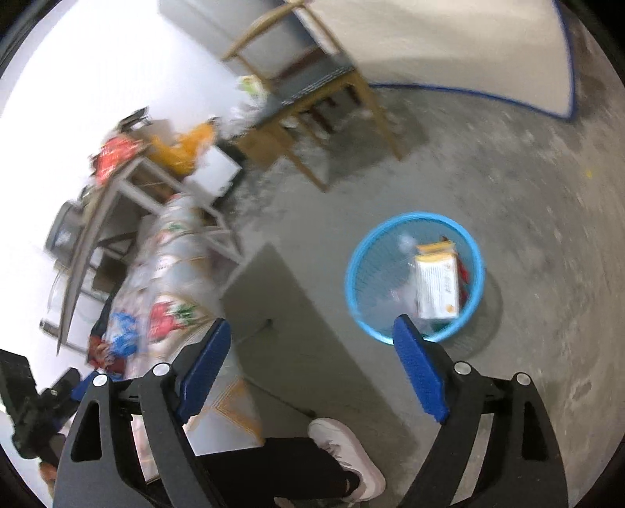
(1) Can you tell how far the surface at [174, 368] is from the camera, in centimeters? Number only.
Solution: 6.9
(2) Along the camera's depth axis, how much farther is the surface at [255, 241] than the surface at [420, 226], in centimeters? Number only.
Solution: 70.0
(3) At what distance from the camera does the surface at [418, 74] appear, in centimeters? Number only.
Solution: 84.2
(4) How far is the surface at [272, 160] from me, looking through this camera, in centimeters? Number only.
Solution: 140.1
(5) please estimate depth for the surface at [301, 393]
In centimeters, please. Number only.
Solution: 62.7
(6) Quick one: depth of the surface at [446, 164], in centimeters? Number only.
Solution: 66.6
